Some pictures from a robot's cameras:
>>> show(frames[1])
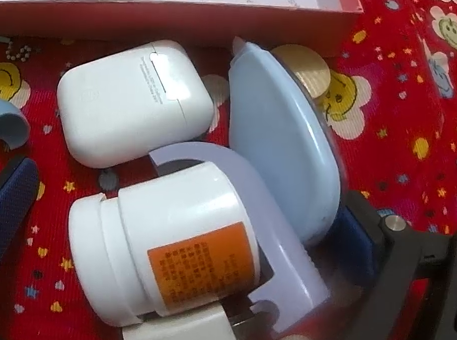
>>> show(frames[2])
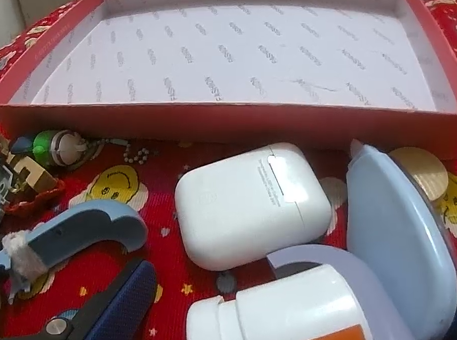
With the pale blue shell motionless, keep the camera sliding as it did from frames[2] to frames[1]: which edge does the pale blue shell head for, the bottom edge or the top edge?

the top edge

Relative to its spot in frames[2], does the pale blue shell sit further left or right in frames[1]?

left

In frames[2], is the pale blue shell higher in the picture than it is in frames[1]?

no

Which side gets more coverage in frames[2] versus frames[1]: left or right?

left

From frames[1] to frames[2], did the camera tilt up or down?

up

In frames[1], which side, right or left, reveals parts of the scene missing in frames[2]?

right

